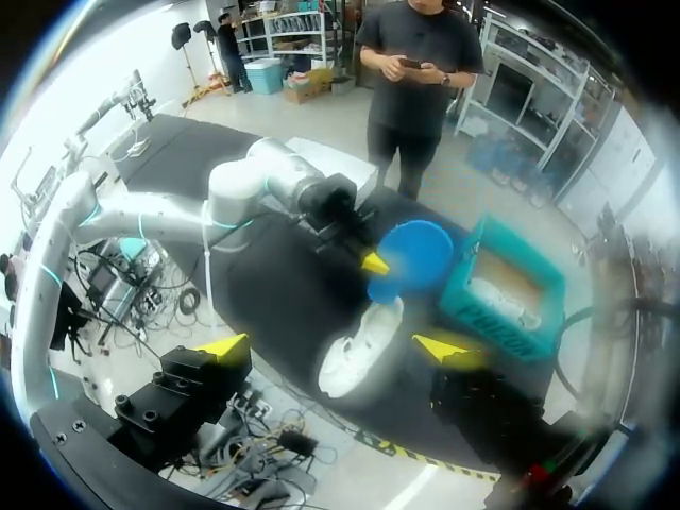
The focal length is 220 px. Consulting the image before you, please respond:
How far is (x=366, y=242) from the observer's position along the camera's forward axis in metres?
0.349

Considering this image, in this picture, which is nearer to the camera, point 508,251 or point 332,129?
point 508,251

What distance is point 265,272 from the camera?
652 mm

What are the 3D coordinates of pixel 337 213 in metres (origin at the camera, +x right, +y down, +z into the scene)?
(0.007, -0.070, 0.348)

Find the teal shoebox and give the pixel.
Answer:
[510, 292]

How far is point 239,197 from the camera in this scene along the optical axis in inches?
14.66

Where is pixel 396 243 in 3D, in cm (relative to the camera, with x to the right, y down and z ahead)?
(8.3, -1.8, 28.4)

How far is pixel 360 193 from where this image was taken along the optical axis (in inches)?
27.11

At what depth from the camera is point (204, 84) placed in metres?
3.112

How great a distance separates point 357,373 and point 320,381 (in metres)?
0.093

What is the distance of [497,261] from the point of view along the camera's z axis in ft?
2.078

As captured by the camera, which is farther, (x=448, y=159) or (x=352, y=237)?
(x=448, y=159)

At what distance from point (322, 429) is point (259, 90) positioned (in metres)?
4.401

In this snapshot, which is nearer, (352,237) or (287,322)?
(352,237)

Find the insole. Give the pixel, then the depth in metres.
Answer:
(420, 256), 0.259 metres

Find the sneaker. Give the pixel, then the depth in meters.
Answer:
(356,344), 0.457 meters

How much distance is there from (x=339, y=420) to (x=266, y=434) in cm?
41.7

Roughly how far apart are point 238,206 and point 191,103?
526.5 centimetres

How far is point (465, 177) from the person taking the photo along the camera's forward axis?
74.68 inches

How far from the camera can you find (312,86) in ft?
8.257
